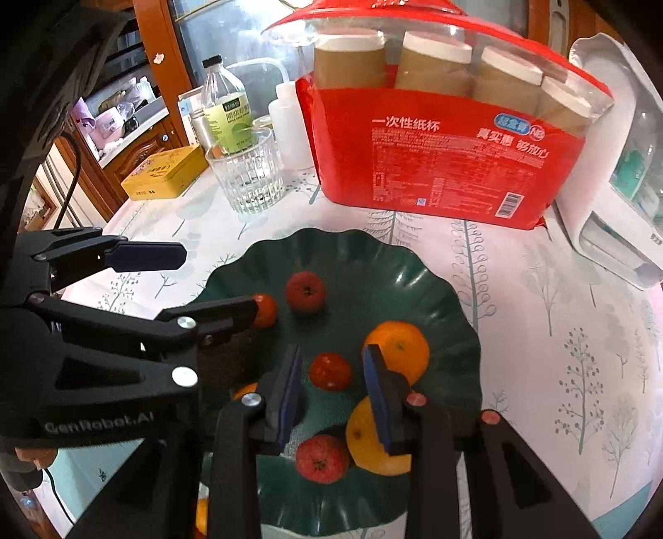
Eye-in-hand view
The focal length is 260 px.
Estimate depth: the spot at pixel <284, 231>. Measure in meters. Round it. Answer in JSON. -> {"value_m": 0.27}
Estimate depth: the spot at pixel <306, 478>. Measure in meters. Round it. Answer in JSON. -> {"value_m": 0.12}
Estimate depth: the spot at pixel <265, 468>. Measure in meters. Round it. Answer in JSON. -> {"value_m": 0.14}
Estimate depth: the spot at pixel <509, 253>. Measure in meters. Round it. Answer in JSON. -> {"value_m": 0.23}
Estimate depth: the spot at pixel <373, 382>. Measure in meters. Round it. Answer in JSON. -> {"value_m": 0.10}
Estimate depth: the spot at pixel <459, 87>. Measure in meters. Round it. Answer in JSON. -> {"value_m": 0.13}
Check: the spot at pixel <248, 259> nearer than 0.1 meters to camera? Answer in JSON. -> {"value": false}
